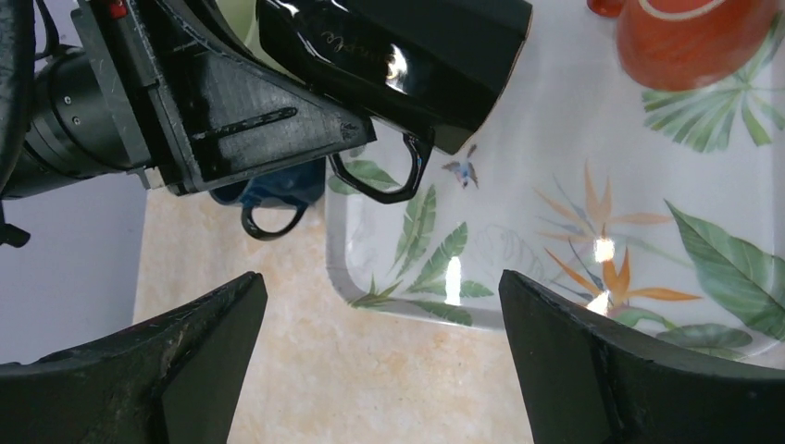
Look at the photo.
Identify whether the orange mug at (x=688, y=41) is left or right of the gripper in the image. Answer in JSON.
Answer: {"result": "right"}
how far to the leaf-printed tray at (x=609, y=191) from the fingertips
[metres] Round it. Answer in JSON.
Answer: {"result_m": 0.16}
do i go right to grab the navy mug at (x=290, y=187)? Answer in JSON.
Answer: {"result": false}
